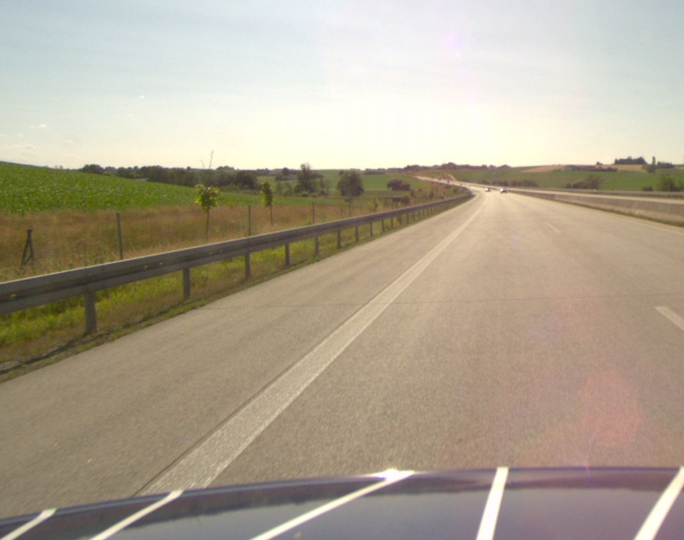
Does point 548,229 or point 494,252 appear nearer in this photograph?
point 494,252

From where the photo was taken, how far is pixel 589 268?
395 inches

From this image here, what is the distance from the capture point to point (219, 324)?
26.7ft

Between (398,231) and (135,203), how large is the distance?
35.0m

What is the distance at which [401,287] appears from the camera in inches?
383

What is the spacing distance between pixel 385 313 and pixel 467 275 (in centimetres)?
314

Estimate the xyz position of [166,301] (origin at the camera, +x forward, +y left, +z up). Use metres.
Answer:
(10.70, 2.75, -0.46)

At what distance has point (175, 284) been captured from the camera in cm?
1094

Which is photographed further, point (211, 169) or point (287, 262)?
point (211, 169)

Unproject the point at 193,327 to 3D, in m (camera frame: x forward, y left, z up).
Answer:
(8.15, 1.76, -0.70)

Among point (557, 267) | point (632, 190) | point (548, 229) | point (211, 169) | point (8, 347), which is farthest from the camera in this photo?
point (632, 190)

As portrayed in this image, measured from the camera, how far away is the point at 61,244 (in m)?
28.3

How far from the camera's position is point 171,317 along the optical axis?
29.2ft

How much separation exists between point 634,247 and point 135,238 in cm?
2718

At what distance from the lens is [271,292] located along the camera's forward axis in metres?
10.3

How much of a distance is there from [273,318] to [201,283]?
3.88 meters

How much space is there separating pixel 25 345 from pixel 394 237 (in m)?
13.3

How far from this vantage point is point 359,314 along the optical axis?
26.0 ft

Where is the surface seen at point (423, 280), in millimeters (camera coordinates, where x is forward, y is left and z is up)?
(10316, -1583, -217)

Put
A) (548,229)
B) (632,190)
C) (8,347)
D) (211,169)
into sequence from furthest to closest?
(632,190) → (211,169) → (548,229) → (8,347)

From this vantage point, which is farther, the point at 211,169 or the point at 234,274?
the point at 211,169

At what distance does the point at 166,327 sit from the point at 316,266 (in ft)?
18.0

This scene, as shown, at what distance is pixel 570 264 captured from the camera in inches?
425
